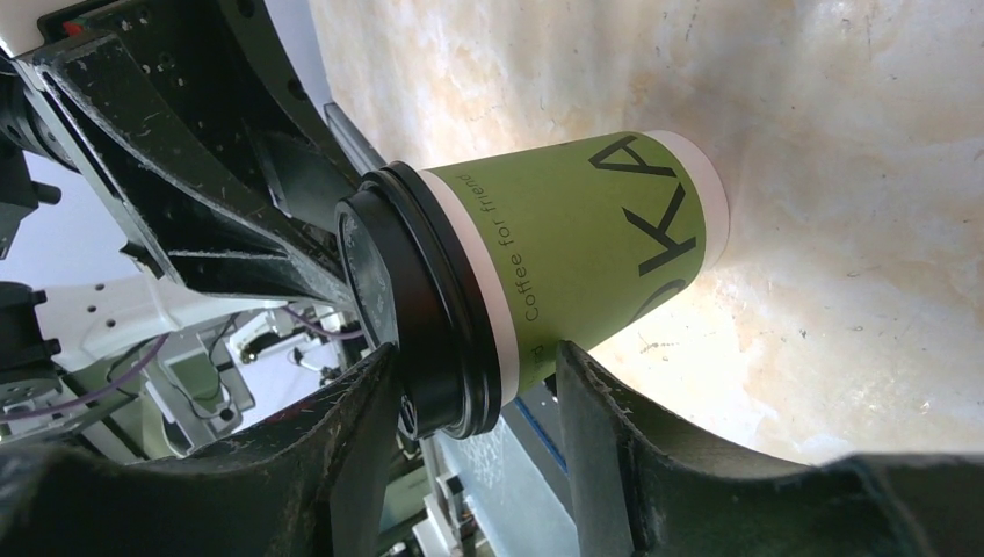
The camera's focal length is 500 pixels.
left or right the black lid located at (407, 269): left
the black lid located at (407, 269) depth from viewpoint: 13 cm
